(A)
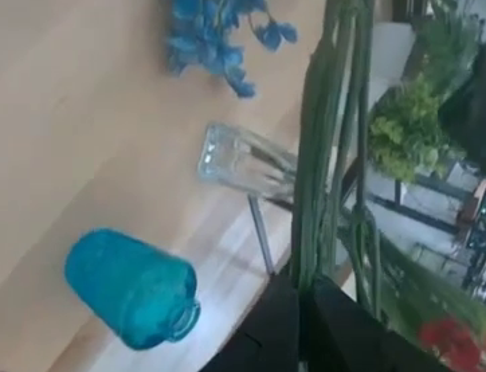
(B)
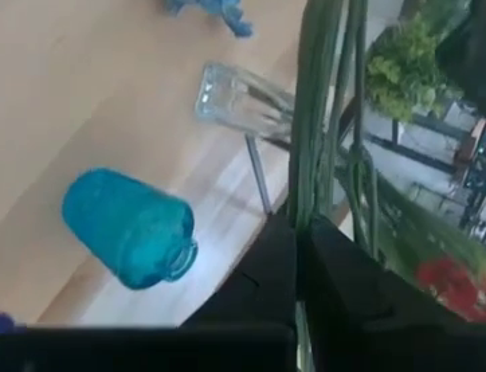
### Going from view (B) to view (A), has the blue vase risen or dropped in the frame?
Dropped

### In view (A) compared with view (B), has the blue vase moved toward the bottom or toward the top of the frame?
Toward the bottom

